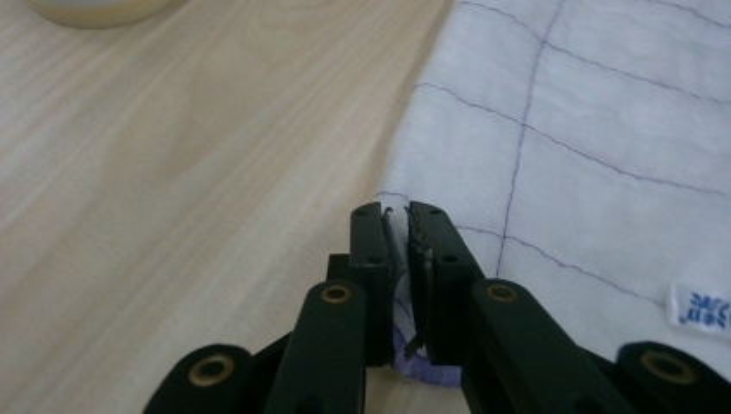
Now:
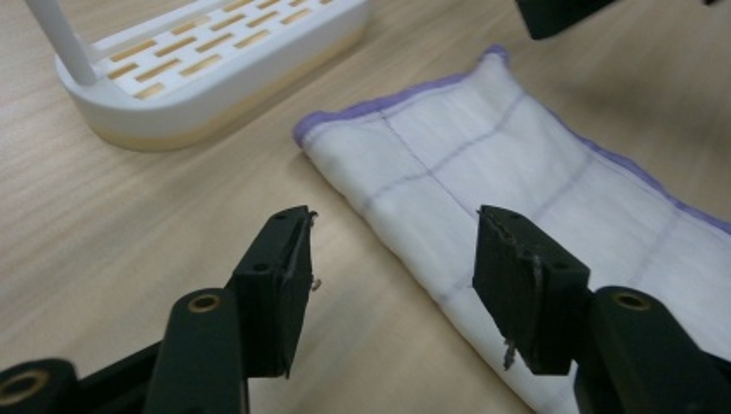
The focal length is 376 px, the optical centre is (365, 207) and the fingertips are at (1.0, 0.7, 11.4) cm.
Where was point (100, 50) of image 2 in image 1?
out of view
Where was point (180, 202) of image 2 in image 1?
[156, 69]
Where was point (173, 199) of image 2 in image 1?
[148, 66]
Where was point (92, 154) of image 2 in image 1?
[50, 39]
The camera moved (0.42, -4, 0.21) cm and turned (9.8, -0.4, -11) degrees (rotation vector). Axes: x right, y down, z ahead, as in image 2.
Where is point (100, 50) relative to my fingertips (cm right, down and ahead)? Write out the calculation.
Same point in image 1: out of view, so can't triangulate
Estimated depth ≈ 16.5 cm
Right of the camera ≈ -11.8 cm
Down from the camera ≈ -7.0 cm
Offset = (right, down, depth) − fingertips = (-11.8, -7.0, 16.5) − (1.0, 0.7, 11.4) = (-12.8, -7.7, 5.1) cm
Between the fingers? no
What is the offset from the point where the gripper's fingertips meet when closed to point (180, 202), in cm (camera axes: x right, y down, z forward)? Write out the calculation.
Same point in image 1: (156, 69)
Lens distortion: small
Corrected for the turn = (156, 69) rotated by (-9.8, 0.4, 11) degrees = (193, 104)
Disparity in y = 104 − 202 = -98 px
Pixels from centre = 104 − 207 = -103 px
Depth = (focal length × move down − pixels from centre × move ahead) ÷ disparity = (376 × (-4) − (-103) × 0.21) ÷ (-98) = (-1504 − (-21.63)) ÷ (-98) = -1482.37 ÷ (-98) = 15.1 cm
Right of the camera = (x − centre x) × depth ÷ focal length = (180 − 365) × 15.1 ÷ 376 = -7.4 cm
Down from the camera = (y − centre y) × depth ÷ focal length = (202 − 207) × 15.1 ÷ 376 = -0.2 cm
Offset = (right, down, depth) − fingertips = (-7.4, -0.2, 15.1) − (1.0, 0.7, 11.4) = (-8.4, -0.9, 3.7) cm
Between the fingers? no
